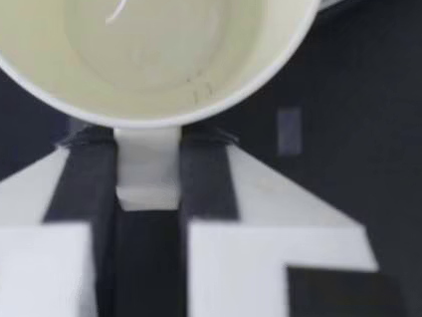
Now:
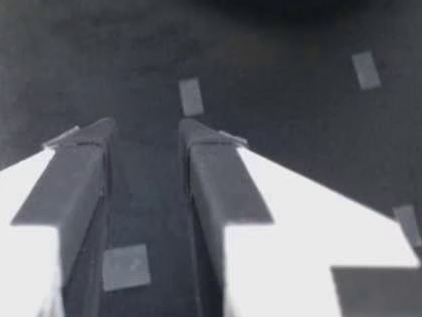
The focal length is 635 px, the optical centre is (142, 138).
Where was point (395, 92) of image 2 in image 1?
[315, 164]
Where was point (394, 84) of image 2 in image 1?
[317, 154]
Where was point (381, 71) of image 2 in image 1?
[306, 136]
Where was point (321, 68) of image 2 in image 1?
[238, 118]
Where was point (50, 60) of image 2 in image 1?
out of view
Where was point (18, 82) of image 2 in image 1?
out of view
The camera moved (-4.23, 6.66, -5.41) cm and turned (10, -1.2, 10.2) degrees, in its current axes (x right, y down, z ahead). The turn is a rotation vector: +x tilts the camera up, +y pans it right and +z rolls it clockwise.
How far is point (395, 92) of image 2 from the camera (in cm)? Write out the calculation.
In image 1: (315, 164)
Lens distortion: small
With the camera's turn undone = (315, 164) rotated by (-10, 1.2, -10.2) degrees = (345, 243)
Parallax in y = 243 - 92 = 151 px
Pixels from centre = 243 - 138 = 105 px
Depth = (focal length * move down - pixels from centre * move ahead) / parallax = (635 * 6.66 - 105 * (-5.41)) / 151 = (4229.1 - (-568.05)) / 151 = 4797.15 / 151 = 31.8 cm
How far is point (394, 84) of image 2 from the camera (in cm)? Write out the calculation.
In image 1: (317, 154)
Lens distortion: small
With the camera's turn undone = (317, 154) rotated by (-10, 1.2, -10.2) degrees = (344, 233)
Parallax in y = 233 - 84 = 149 px
Pixels from centre = 233 - 138 = 95 px
Depth = (focal length * move down - pixels from centre * move ahead) / parallax = (635 * 6.66 - 95 * (-5.41)) / 149 = (4229.1 - (-513.95)) / 149 = 4743.05 / 149 = 31.8 cm
